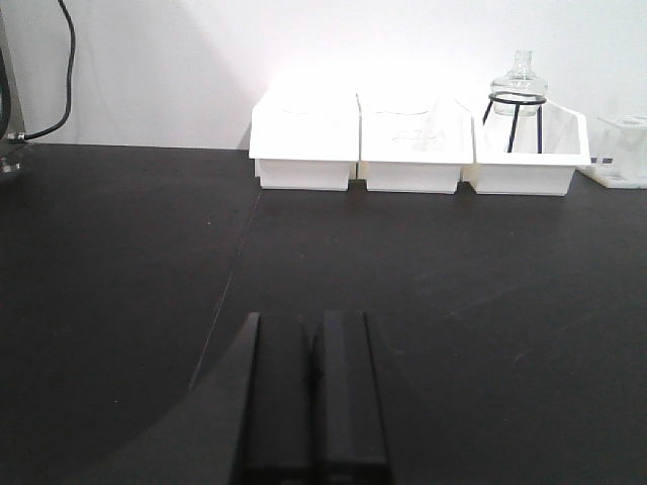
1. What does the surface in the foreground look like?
It is a wide, flat, black tabletop with a few faint marks on it.
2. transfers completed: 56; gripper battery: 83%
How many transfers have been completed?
56 transfers
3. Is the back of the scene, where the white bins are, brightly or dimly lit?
Brightly lit, almost washed out
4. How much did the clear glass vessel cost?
The photo can't show what the glass vessel cost, so I can't tell.
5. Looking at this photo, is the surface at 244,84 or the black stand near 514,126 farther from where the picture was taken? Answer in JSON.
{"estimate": "surface at 244,84"}
